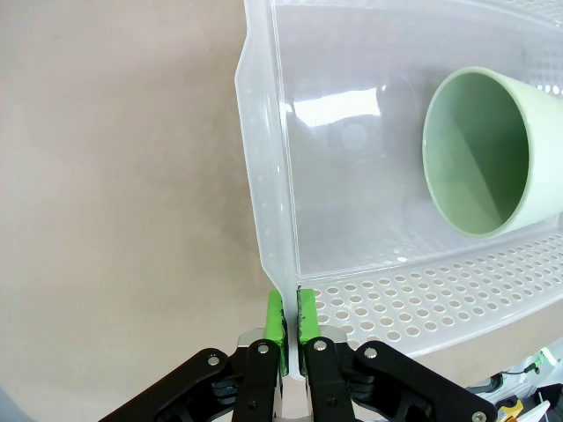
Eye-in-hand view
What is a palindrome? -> A palindrome is a word or phrase that reads the same forwards and backwards.
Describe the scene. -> A black gripper with bright green fingertips is holding the edge of a translucent white plastic basket with perforated sides. A pale green cup lies inside the basket, which rests on a plain beige surface. Some cluttered items are partly visible in the bottom right corner.
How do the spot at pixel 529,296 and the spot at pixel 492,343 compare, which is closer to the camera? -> spot at pixel 529,296
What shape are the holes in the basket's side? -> Round or oval
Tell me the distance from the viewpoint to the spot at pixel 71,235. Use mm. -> 183
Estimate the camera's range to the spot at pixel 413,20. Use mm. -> 155
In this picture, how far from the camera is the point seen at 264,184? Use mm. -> 106
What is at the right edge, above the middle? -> A pale green cup
